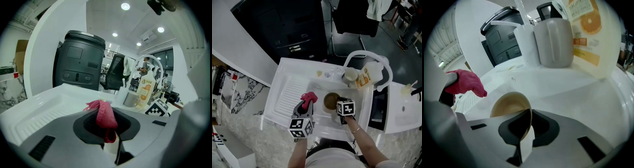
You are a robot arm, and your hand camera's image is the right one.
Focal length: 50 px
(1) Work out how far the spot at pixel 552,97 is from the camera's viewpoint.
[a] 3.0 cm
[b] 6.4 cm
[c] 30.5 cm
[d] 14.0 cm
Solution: [d] 14.0 cm
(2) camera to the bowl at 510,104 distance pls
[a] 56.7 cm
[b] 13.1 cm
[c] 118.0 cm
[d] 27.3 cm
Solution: [b] 13.1 cm
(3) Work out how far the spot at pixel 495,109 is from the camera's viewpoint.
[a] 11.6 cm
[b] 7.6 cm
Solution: [a] 11.6 cm
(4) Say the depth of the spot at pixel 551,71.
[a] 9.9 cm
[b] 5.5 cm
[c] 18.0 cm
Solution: [a] 9.9 cm
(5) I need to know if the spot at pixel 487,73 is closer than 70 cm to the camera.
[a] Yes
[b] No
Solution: [a] Yes
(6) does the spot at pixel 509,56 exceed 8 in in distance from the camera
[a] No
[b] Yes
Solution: [b] Yes
